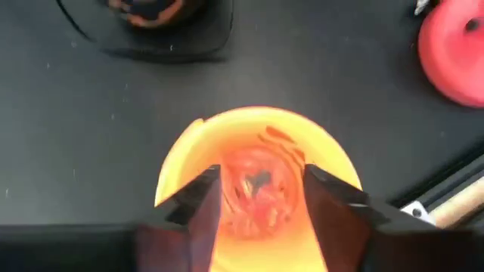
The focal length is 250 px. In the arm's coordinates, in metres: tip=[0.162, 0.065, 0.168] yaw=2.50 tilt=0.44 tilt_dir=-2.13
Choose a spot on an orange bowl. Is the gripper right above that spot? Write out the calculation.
Orange bowl: at (257, 185)
Where the gripper would land: (256, 162)
Error right in the image ≈ 0.001 m
Error up in the image ≈ -0.026 m
Image right, in the arm's axes = (cos(yaw), sin(yaw)) = (cos(2.50), sin(2.50)) = (-0.801, 0.598)
Image up, in the arm's axes = (-sin(yaw), cos(yaw)) = (-0.598, -0.801)
Move = error right * image right + error up * image up = 0.001 * (-0.801, 0.598) + (-0.026) * (-0.598, -0.801) = (0.015, 0.021) m
Target = tip + move = (0.162, 0.065) + (0.015, 0.021) = (0.177, 0.086) m
Distance to move = sqrt(0.015^2 + 0.021^2) = 0.026 m
Lined up (within 0.02 m)? 0.026 >= 0.02, so no
